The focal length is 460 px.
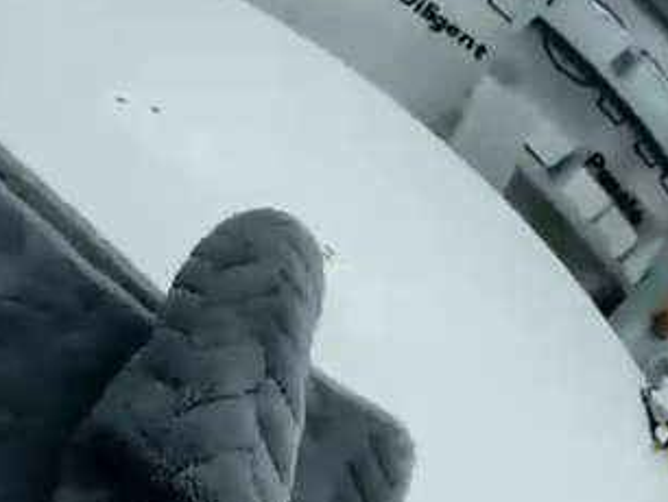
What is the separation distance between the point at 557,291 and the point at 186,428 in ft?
2.506

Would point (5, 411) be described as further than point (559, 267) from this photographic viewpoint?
No

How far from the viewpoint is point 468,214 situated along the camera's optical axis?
0.675 metres

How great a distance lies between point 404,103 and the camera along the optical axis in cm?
247.6

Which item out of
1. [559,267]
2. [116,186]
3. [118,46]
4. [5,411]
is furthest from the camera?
[559,267]

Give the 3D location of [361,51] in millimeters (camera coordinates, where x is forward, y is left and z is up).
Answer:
(2431, -199, 1115)

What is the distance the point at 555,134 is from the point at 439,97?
0.672m

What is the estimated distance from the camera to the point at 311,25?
7.976 ft

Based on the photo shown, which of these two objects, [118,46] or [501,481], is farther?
[118,46]

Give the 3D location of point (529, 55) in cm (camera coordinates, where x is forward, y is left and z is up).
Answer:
(212.6, -105.8, 103.4)

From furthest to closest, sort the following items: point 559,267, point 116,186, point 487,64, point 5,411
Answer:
1. point 487,64
2. point 559,267
3. point 116,186
4. point 5,411

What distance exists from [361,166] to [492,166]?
97.0 cm

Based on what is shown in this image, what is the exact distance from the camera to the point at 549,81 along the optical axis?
2.150 meters

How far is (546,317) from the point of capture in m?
0.625

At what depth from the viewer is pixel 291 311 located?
0.159m

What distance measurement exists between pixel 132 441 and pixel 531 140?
227.8 cm

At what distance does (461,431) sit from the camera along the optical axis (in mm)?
336

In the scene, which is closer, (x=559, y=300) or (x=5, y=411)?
(x=5, y=411)

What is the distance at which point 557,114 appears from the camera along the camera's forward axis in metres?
2.204

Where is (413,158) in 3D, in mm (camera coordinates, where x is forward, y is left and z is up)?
(700, -125, 143)

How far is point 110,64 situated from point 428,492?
47.5cm

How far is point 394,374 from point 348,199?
0.200 meters

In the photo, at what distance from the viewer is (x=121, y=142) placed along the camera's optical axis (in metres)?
0.330
